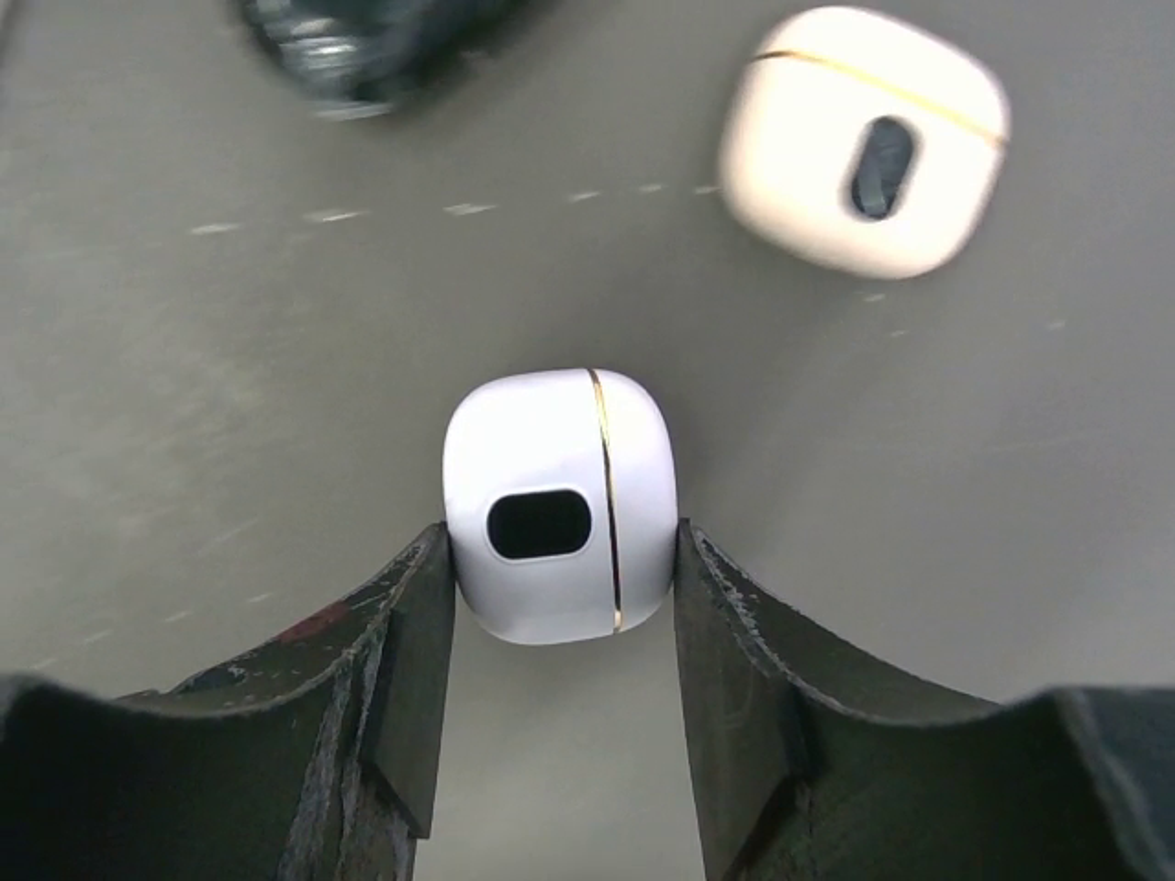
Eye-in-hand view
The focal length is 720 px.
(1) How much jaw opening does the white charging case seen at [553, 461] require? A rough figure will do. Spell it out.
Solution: Forty-three millimetres
